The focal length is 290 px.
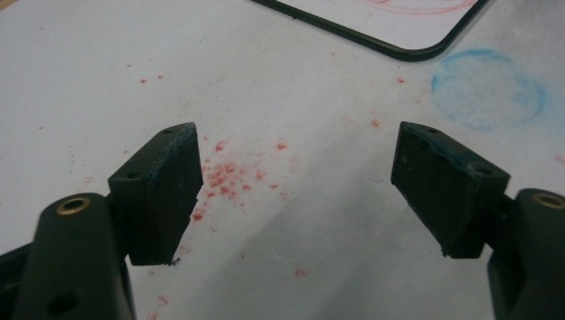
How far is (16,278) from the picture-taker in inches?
2.38

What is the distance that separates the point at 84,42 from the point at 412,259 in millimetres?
269

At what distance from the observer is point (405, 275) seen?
102mm

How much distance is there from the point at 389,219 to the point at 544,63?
105mm

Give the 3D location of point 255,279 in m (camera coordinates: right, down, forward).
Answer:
(-0.010, 0.047, 0.112)

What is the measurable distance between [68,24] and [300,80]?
22.3 cm

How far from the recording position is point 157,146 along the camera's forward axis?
87 mm

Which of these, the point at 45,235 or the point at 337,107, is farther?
the point at 337,107

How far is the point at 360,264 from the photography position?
0.107 meters

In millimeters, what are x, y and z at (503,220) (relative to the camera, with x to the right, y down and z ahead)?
(54, 15, 70)

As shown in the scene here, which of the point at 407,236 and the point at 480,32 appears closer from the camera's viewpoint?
the point at 407,236

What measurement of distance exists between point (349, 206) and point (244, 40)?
127mm

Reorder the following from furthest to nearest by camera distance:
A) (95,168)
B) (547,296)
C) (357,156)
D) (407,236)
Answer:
(95,168)
(357,156)
(407,236)
(547,296)

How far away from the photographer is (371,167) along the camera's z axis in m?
0.125

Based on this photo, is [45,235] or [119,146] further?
[119,146]

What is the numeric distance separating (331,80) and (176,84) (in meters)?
0.094

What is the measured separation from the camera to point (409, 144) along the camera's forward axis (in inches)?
3.78

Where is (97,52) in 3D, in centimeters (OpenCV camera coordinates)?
(-13.7, -8.0, 21.3)

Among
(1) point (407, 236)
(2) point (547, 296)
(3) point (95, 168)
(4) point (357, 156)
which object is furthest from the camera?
(3) point (95, 168)

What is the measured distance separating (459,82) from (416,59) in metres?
0.024

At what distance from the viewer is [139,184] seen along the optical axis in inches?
2.73

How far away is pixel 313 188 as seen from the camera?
12.6cm

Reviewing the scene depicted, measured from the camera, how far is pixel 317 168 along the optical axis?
0.130 metres
